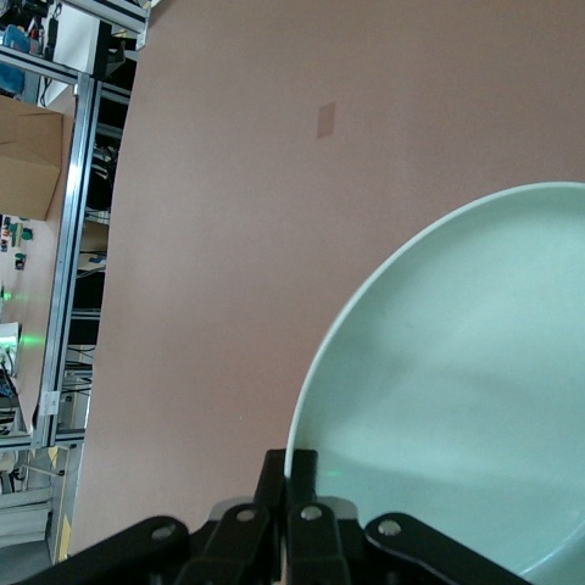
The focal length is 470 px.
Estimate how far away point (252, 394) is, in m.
0.47
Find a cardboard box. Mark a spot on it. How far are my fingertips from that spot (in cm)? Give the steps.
Where the fingertips would meet: at (292, 476), depth ≈ 16.4 cm
Cardboard box: at (7, 165), depth ≈ 146.4 cm
Ahead = object depth - fingertip depth = 146.4 - 16.4 = 130.0 cm
Right of the fingertips ≈ -97.2 cm
Down from the fingertips ≈ -47.7 cm
Distance = sqrt(ahead^2 + right^2 + down^2) = sqrt(130.0^2 + (-97.2)^2 + (-47.7)^2) = 169.2 cm
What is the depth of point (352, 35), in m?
0.40
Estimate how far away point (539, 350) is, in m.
0.18
